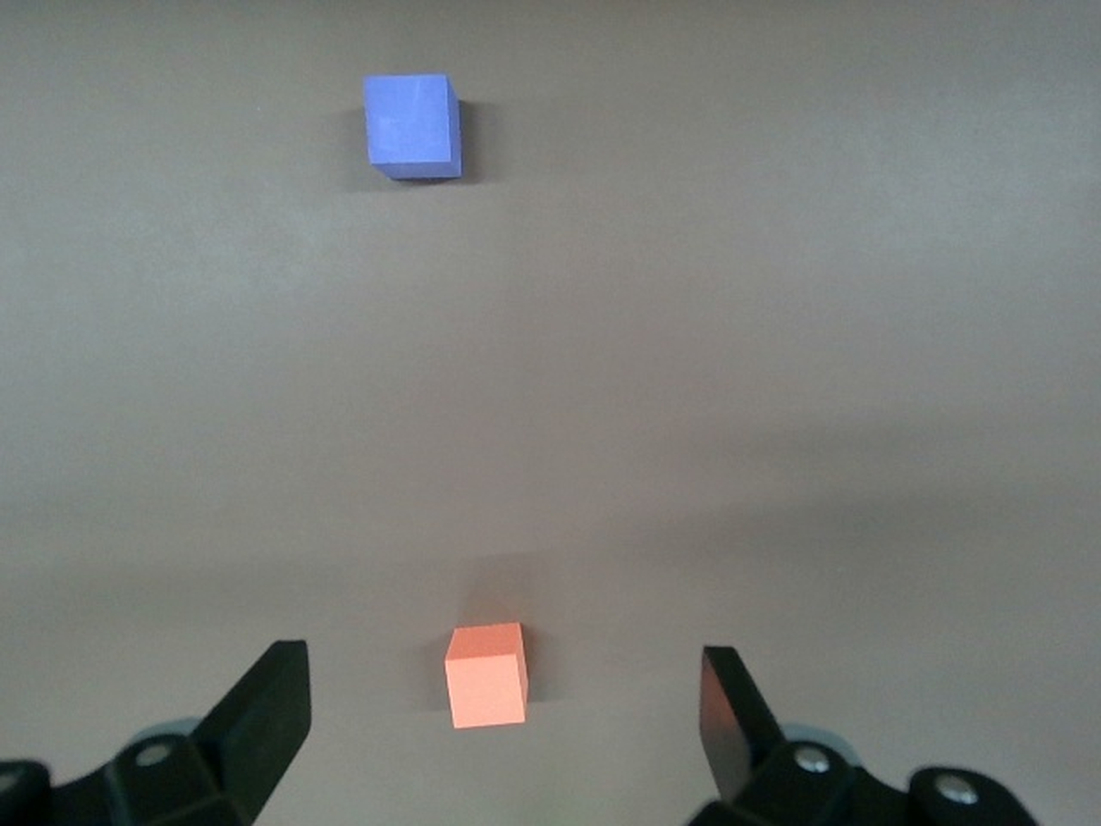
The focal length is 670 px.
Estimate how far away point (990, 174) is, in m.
0.541
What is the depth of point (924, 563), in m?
0.600
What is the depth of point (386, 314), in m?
0.556
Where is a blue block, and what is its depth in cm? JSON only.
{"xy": [415, 141], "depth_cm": 47.8}
